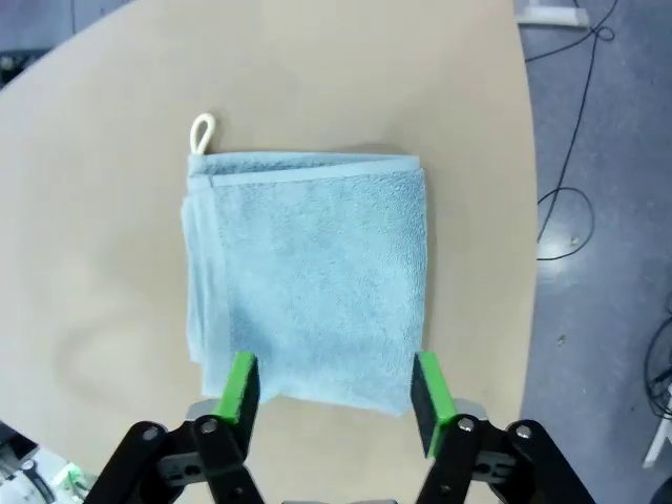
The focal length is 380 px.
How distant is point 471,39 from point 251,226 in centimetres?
19.8

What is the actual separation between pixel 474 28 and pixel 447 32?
0.02m

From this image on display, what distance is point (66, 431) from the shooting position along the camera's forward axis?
443mm

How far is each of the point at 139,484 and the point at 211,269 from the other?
210 millimetres

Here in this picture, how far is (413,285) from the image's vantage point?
235mm

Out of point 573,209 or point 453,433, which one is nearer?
point 453,433

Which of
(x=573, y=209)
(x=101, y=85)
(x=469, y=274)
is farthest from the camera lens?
(x=573, y=209)

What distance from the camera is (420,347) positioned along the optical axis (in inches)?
9.90

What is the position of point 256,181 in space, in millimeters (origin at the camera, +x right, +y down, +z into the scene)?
(-55, -53, 251)

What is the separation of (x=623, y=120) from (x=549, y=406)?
105.0cm

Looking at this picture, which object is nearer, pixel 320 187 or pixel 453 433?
pixel 453 433

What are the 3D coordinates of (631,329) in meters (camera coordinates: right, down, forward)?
(1.057, 0.251, 1.055)

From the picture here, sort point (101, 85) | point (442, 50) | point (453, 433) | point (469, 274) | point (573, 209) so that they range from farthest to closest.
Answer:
point (573, 209), point (101, 85), point (469, 274), point (442, 50), point (453, 433)

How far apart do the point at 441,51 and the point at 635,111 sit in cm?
116.4

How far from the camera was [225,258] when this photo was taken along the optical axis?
26.9 centimetres

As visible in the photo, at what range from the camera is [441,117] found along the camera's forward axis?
0.23 m

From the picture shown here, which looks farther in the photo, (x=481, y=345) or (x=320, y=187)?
(x=481, y=345)

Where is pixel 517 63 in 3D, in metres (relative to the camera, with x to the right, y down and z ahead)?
(0.117, -0.128, 0.205)

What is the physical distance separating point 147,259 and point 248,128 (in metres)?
0.15

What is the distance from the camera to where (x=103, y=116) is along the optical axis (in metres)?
0.29

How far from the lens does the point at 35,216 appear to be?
342mm

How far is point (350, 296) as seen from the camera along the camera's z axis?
0.25 meters

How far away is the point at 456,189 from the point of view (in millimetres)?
237
